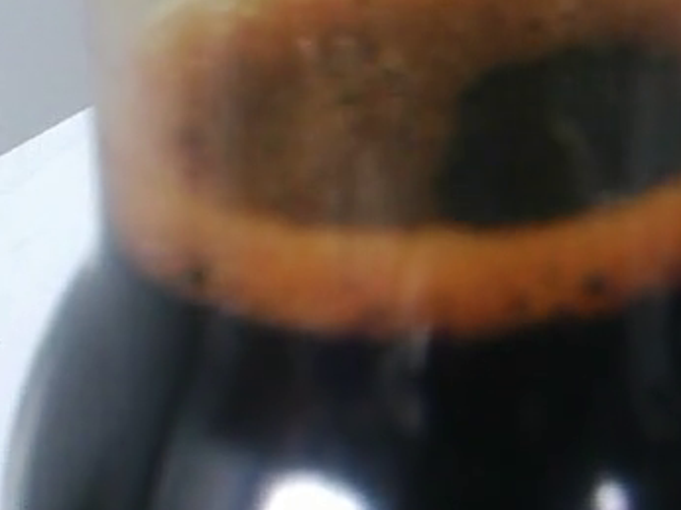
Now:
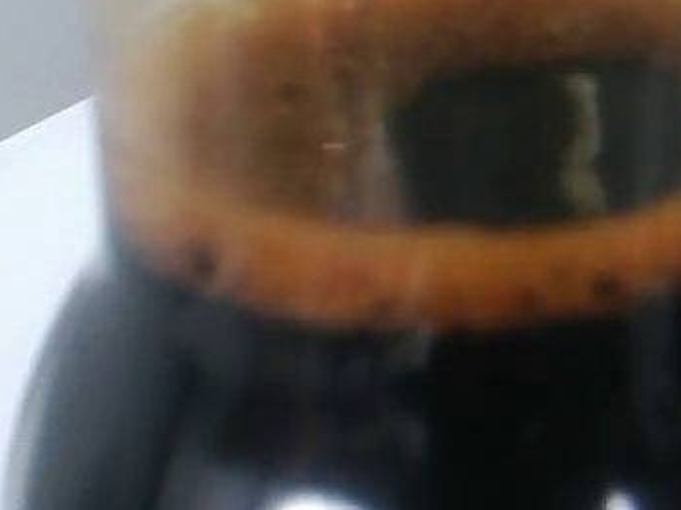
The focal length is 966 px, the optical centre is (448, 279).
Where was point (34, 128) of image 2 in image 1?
[79, 116]
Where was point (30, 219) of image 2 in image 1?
[77, 206]
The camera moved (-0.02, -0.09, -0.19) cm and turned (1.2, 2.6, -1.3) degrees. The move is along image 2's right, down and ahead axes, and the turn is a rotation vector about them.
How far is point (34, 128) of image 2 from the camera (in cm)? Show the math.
Match in image 1: (79, 116)
Lens distortion: small
Without the rotation = (79, 116) rotated by (-1.2, -2.6, 1.3) degrees = (33, 125)
Parallax in y = 125 - 128 = -3 px, too small to triangulate
Estimated depth ≈ 46.4 cm
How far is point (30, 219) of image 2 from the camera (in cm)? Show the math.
Match in image 1: (77, 206)
Lens distortion: small
Without the rotation = (77, 206) rotated by (-1.2, -2.6, 1.3) degrees = (28, 216)
Parallax in y = 216 - 219 = -3 px, too small to triangulate
Estimated depth ≈ 40.4 cm
